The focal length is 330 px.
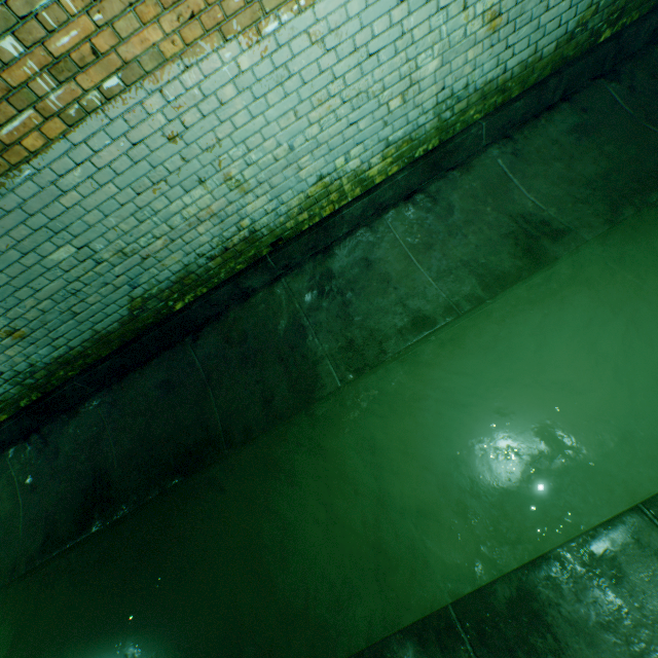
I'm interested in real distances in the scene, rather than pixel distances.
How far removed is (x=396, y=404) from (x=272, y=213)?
2.12 metres

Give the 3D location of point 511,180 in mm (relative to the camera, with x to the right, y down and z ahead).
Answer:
(1828, -1488, 3295)

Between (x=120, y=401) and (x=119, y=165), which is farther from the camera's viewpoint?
(x=120, y=401)

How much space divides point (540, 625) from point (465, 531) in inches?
21.7

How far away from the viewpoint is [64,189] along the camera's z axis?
241 centimetres

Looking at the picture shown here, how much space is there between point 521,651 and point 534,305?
2336mm

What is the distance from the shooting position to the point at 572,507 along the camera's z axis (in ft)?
6.86

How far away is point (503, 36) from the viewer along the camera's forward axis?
112 inches

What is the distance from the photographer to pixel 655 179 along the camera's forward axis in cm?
289

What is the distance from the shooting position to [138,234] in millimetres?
2840

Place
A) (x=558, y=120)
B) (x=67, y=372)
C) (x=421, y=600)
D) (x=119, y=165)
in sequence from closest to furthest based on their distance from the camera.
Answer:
(x=421, y=600) → (x=119, y=165) → (x=558, y=120) → (x=67, y=372)

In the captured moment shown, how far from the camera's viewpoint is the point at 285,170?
9.61ft

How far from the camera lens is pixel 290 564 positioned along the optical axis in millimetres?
2518

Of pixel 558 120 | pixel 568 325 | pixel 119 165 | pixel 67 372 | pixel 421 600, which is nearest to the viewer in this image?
pixel 421 600

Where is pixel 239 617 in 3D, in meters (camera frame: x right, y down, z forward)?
(-0.67, 2.16, 2.46)

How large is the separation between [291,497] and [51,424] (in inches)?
117

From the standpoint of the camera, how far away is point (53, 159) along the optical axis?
227 centimetres

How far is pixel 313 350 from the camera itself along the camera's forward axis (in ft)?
10.8

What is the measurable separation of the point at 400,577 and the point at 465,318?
6.84 ft

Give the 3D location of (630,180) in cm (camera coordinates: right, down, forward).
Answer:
(272, -134, 297)

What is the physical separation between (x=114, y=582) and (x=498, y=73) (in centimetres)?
583

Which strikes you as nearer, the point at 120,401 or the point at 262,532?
the point at 262,532

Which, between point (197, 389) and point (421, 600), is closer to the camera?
point (421, 600)
